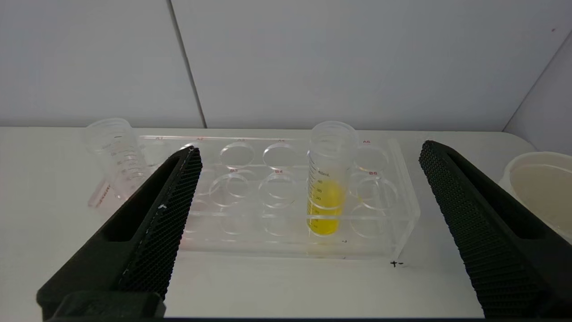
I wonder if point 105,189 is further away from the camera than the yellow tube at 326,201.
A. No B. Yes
B. Yes
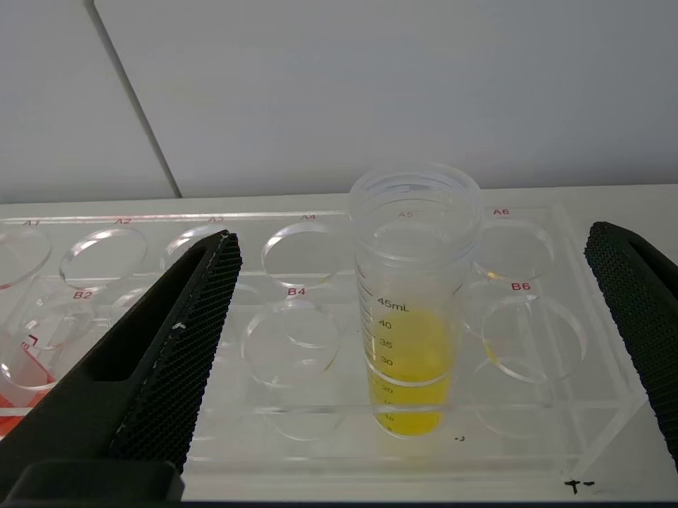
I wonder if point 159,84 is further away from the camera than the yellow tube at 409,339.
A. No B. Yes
B. Yes
